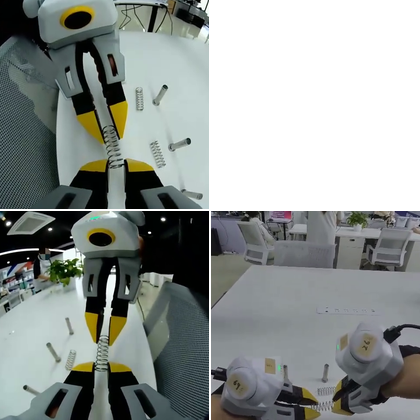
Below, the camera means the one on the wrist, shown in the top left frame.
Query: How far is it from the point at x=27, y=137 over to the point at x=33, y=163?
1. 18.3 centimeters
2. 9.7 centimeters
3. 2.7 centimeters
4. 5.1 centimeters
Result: 4
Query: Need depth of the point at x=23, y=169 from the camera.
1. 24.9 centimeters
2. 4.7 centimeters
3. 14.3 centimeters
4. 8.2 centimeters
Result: 3
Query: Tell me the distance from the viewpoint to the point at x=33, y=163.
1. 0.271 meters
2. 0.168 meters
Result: 2
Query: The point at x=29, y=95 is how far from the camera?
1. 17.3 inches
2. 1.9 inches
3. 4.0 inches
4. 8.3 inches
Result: 4
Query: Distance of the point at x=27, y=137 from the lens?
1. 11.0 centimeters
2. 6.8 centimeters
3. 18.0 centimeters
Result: 3
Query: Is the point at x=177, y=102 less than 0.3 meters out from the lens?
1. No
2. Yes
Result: 2
